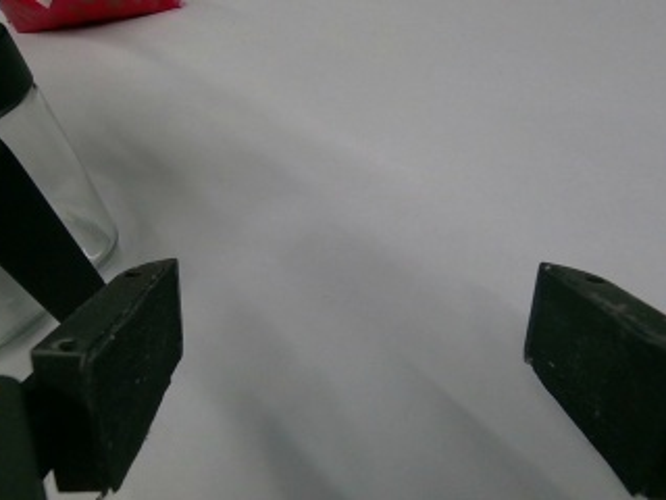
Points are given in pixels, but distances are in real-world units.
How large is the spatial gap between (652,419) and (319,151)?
0.166 metres

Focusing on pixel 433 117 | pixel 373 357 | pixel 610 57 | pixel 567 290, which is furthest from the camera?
pixel 610 57

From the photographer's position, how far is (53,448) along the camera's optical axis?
6.1cm

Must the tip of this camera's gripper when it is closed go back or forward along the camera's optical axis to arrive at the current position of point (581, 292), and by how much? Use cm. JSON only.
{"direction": "back", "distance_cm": 3.3}

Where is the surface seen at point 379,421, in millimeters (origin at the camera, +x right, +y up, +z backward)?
(13, -47, -123)

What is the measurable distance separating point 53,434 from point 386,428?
8.4cm

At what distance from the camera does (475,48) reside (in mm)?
267

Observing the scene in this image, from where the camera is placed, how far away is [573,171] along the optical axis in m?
0.187

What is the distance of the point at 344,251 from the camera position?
0.166 meters

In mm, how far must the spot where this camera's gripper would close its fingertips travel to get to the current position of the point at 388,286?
44

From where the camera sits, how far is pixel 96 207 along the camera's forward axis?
160 mm

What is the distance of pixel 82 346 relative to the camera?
6.0 centimetres

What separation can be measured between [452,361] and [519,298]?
0.106 ft

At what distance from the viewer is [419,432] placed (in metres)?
0.121

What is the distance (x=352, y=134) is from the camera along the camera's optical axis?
216mm

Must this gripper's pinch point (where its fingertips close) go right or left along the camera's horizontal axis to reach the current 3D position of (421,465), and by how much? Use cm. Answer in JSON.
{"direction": "right", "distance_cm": 1.9}

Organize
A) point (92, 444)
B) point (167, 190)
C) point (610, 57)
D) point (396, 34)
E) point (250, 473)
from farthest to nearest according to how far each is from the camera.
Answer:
point (396, 34) > point (610, 57) > point (167, 190) > point (250, 473) > point (92, 444)

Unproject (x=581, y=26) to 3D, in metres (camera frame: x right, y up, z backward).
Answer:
(0.148, 0.134, -0.277)

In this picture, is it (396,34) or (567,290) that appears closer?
(567,290)

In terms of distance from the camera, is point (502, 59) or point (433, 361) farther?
point (502, 59)

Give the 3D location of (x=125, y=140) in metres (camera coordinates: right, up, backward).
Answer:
(-0.107, 0.057, -0.228)

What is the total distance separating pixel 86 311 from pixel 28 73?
0.092m

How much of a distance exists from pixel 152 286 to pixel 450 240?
11.4cm

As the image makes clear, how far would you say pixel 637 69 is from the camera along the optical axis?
0.236m

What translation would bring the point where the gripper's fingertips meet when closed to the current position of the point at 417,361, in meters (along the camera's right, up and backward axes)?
(0.022, -0.026, -0.022)

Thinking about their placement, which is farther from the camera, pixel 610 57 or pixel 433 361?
pixel 610 57

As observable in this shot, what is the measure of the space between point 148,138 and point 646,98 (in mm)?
241
